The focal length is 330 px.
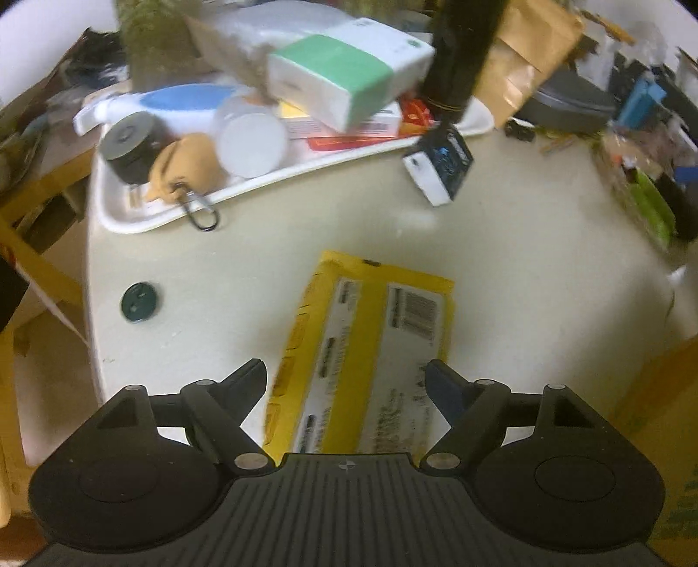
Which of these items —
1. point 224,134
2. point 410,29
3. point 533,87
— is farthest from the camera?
point 410,29

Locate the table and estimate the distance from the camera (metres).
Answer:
(501, 271), 0.241 metres

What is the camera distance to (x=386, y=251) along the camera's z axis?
0.774 ft

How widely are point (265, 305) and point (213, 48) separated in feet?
0.827

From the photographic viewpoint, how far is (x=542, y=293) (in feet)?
0.776

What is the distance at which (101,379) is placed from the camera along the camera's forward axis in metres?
0.171

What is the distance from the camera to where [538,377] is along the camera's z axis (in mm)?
204

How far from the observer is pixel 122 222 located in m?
0.207

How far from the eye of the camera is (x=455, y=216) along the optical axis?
261 millimetres

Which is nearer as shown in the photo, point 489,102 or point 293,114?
point 293,114

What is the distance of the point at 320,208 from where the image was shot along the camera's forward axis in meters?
0.246

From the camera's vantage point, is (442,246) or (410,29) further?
(410,29)

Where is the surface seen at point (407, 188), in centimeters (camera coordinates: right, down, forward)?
(5.3, -8.8, 26.7)

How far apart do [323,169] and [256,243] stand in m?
0.091

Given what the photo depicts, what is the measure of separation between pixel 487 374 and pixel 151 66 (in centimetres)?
42.4

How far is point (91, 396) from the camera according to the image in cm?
54.8

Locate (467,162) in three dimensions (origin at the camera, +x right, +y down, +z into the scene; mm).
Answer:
(111, -117, 263)

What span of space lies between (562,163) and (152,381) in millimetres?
493

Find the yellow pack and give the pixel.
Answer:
(361, 345)
